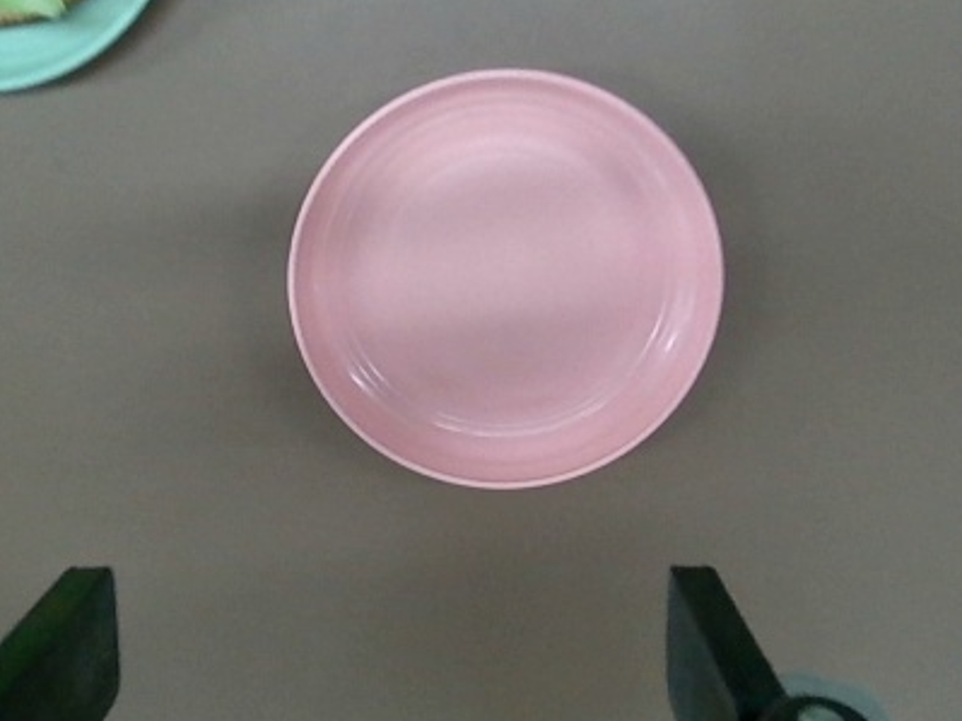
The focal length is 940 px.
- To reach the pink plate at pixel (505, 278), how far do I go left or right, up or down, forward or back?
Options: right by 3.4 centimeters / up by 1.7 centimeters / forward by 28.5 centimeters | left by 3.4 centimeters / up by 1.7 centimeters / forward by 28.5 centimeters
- right by 3.4 centimeters / up by 1.7 centimeters / forward by 28.5 centimeters
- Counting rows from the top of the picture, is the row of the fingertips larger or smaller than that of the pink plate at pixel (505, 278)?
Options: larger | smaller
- larger
